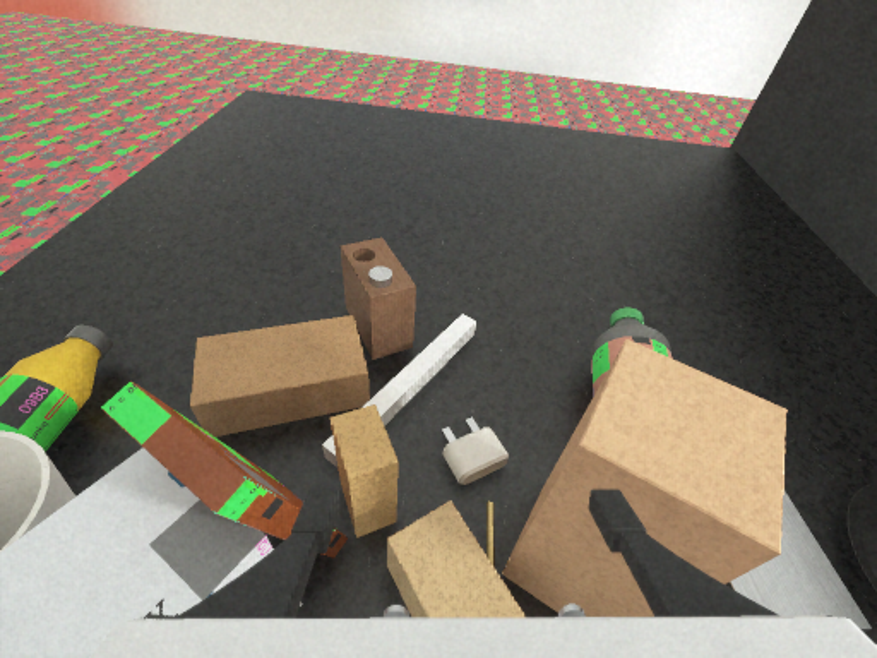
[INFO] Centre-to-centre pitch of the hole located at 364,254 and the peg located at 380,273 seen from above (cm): 4.0 cm
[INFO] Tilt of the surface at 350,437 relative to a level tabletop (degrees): 0 deg
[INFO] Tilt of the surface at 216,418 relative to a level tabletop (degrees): 90 deg
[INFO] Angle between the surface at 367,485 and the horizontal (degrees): 90 deg
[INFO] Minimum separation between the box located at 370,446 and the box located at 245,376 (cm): 6.0 cm
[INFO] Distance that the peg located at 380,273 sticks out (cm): 0.8 cm
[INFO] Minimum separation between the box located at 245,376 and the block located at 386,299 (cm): 0.9 cm
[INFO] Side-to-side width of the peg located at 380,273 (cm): 2.0 cm
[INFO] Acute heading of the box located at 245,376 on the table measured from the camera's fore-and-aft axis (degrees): 68 deg
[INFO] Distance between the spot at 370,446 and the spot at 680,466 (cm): 15.6 cm
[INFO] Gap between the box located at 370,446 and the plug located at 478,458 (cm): 5.0 cm
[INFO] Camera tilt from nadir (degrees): 45 deg
